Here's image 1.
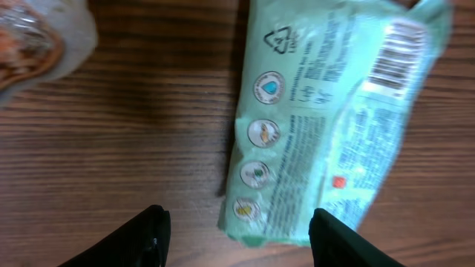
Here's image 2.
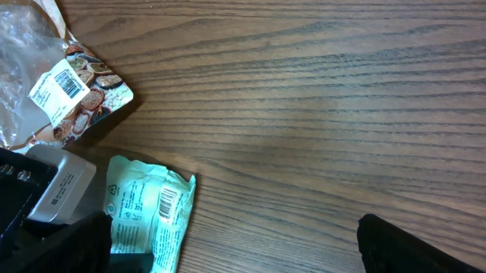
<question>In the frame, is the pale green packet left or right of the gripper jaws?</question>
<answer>left</answer>
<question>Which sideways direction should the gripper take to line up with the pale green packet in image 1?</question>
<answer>right</answer>
